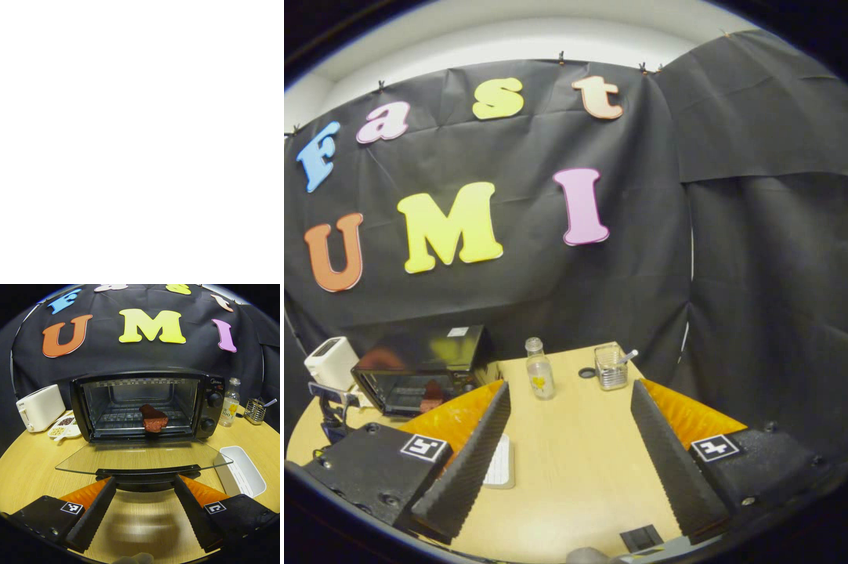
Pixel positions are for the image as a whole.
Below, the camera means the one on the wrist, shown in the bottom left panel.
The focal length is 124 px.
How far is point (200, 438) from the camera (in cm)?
33.0
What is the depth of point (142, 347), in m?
0.502
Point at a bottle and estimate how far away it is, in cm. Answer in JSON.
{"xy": [230, 407], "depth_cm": 33.6}
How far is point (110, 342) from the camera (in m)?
0.465
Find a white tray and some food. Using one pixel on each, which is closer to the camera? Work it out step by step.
White tray: pixel (241, 471), depth ≈ 19.9 cm
Food: pixel (154, 418), depth ≈ 29.9 cm
Comparison: 19.9 < 29.9
Closer to the camera: white tray
